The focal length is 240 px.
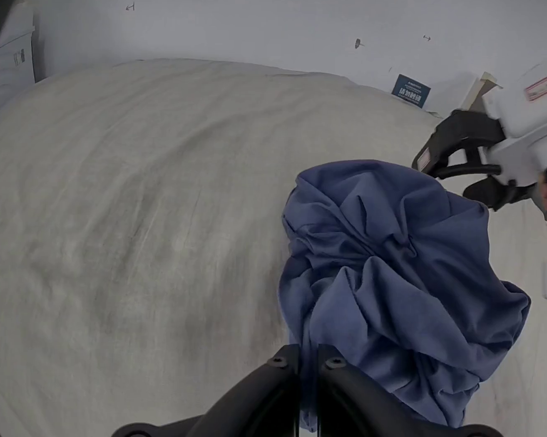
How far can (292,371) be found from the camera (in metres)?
0.08

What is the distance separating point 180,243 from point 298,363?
0.519ft

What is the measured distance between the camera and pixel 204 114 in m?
0.38

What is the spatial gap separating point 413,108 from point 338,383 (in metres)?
1.02

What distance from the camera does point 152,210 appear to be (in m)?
0.22

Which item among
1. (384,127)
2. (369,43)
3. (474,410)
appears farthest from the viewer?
(369,43)

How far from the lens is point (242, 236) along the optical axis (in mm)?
221

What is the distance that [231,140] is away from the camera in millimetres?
327

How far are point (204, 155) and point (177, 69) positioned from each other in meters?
0.55

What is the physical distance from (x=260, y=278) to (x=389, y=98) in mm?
904

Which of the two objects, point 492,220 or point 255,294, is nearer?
point 255,294

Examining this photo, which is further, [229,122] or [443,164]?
[229,122]

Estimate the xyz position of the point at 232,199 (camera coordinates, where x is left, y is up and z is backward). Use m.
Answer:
(0.044, 0.021, -0.250)

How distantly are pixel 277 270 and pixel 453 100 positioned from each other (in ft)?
4.04

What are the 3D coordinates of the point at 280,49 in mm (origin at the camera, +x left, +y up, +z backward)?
(-4, 687, -810)

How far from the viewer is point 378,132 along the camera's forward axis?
0.46 m

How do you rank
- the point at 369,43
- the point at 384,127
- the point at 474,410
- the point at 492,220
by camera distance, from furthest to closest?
the point at 369,43 > the point at 384,127 > the point at 492,220 > the point at 474,410

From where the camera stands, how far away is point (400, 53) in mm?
746

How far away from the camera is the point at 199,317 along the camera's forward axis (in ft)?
0.54

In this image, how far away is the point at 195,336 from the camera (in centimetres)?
15.5

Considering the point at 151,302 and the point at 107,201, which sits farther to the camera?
the point at 107,201

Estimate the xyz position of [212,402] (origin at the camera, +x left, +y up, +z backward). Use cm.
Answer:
(4.7, -12.1, -12.4)

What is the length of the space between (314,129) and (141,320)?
0.38 meters
